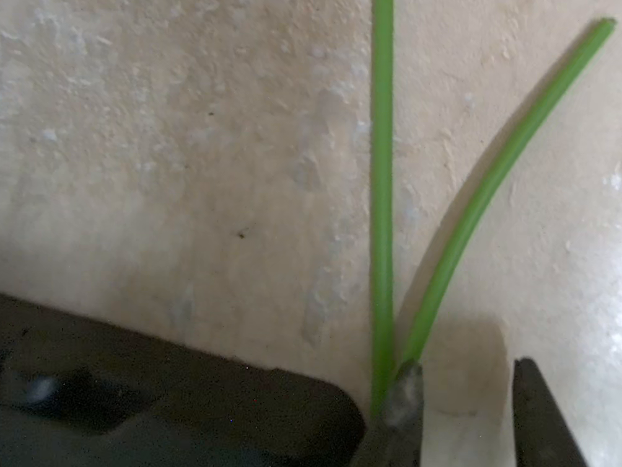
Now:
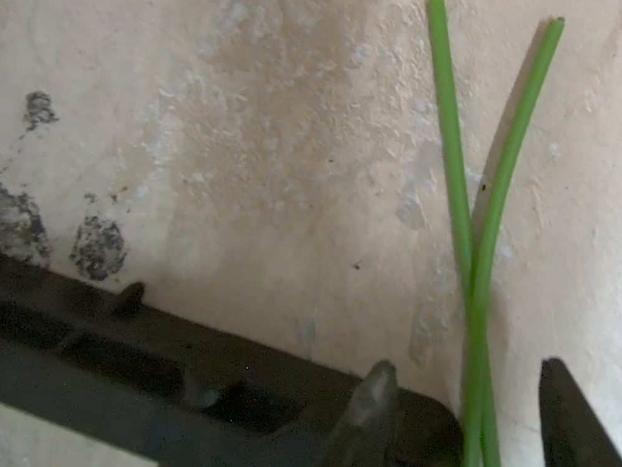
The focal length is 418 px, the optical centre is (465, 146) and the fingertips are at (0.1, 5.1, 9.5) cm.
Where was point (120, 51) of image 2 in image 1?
out of view
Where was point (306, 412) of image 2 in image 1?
[161, 403]
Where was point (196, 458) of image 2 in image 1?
out of view
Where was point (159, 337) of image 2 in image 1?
out of view
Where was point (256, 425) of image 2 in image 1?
[94, 422]
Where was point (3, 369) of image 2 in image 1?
out of view
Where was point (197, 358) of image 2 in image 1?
[30, 347]
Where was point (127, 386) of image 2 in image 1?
out of view
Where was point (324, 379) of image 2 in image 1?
[197, 366]
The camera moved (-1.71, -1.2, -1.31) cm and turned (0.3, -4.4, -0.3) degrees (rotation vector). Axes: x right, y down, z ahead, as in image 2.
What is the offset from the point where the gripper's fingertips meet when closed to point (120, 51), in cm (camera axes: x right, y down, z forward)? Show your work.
Match in image 1: out of view, so can't triangulate
Depth ≈ 13.8 cm
Right of the camera ≈ -11.4 cm
Down from the camera ≈ -2.9 cm
From the fingertips = (right, down, depth) - fingertips = (-11.4, -2.9, 13.8) - (0.1, 5.1, 9.5) = (-11.5, -8.0, 4.3) cm
Between the fingers? no
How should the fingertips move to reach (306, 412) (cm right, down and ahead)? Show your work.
Match in image 1: (161, 403)
Lens distortion: small
With the camera's turn undone = (161, 403) rotated by (-0.3, 4.4, 0.3) degrees = (205, 392)
Disparity in x = 205 - 306 = -101 px
Pixels from centre = 205 - 465 = -260 px
Depth = (focal length * move right - pixels from centre * move ahead) / disparity = (418 * (-1.71) - (-260) * (-1.31)) / (-101) = (-714.78 - 340.6) / (-101) = -1055.38 / (-101) = 10.4 cm
Right of the camera ≈ -4.0 cm
Down from the camera ≈ 6.1 cm
From the fingertips = (right, down, depth) - fingertips = (-4.0, 6.1, 10.4) - (0.1, 5.1, 9.5) = (-4.1, 1.0, 0.9) cm
Between the fingers? maybe
